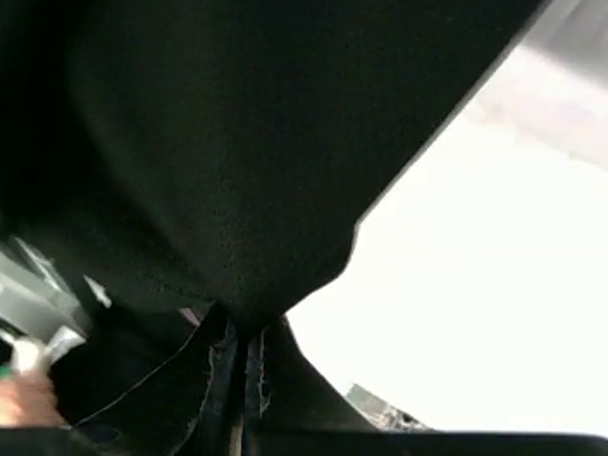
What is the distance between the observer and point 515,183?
0.26 metres

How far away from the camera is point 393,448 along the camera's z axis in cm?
3.3

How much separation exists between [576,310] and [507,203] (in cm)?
8.0

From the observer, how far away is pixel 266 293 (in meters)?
0.12

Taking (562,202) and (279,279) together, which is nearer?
(279,279)

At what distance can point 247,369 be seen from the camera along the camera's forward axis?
10.1cm

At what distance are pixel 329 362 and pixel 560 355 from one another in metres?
0.28

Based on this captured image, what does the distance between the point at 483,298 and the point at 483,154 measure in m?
0.13

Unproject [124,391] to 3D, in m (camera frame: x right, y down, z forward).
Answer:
(-0.234, 0.213, 0.875)

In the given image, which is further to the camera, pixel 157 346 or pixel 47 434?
pixel 157 346

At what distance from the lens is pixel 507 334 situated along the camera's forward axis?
381 millimetres

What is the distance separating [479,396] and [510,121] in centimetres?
29.7

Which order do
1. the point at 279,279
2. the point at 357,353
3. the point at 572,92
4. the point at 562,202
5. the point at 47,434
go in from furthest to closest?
the point at 357,353
the point at 562,202
the point at 572,92
the point at 279,279
the point at 47,434

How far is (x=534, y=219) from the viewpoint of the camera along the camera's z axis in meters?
0.28

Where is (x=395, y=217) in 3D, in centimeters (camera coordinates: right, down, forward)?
(4.5, -0.5, 33.8)

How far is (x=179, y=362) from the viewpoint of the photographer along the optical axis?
0.10 metres

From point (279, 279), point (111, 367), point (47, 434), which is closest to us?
point (47, 434)

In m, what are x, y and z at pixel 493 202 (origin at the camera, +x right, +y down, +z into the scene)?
(0.078, -0.011, 0.282)

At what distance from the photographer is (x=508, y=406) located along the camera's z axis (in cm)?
46.6

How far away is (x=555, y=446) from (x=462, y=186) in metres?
0.26

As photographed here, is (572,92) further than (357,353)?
No

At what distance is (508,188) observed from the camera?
266 millimetres

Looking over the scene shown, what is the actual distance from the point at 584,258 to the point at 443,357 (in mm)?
193
